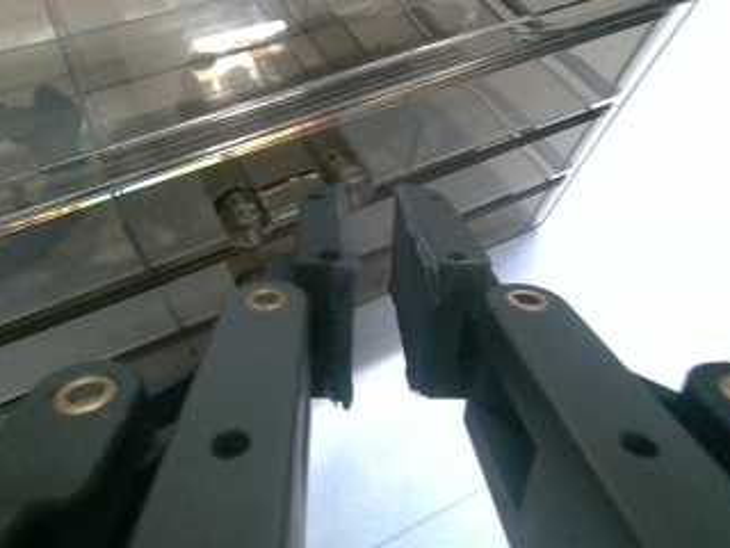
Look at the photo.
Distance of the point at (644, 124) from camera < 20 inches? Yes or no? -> Yes.
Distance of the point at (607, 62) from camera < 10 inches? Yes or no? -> Yes.
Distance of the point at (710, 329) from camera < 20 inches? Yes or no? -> Yes.
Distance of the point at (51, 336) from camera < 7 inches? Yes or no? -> Yes.
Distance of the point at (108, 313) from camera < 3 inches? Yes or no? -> No.
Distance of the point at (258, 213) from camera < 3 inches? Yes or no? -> No.
